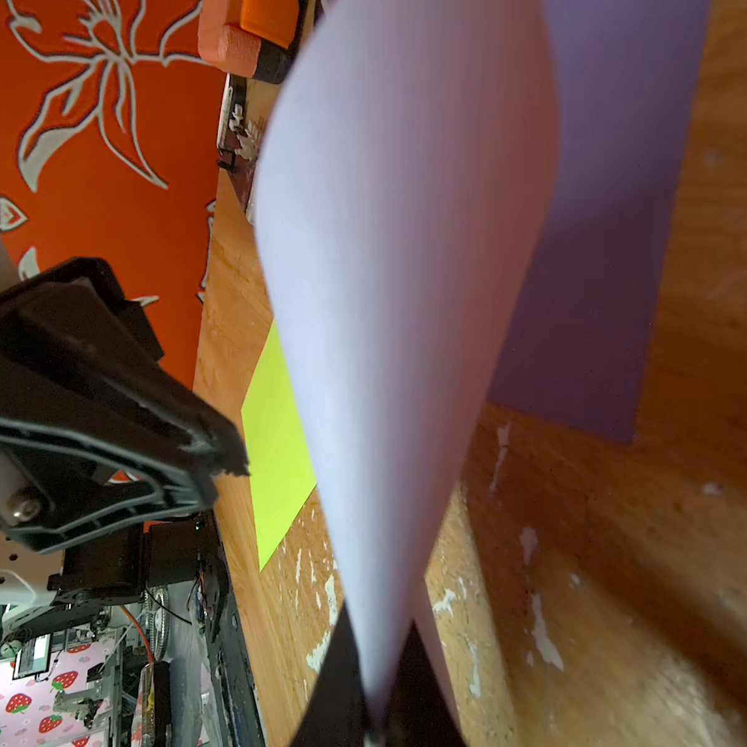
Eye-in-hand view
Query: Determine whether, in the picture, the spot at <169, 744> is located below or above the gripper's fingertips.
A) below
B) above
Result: A
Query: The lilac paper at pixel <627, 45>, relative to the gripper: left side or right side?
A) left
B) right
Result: B
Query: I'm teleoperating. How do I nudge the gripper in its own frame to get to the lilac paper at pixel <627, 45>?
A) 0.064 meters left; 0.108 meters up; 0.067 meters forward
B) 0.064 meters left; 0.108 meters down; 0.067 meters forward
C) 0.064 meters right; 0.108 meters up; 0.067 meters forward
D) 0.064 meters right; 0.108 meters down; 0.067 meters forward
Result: C
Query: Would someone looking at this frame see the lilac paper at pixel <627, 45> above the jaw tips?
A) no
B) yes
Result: B
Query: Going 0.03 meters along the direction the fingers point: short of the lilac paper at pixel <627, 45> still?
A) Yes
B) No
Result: A
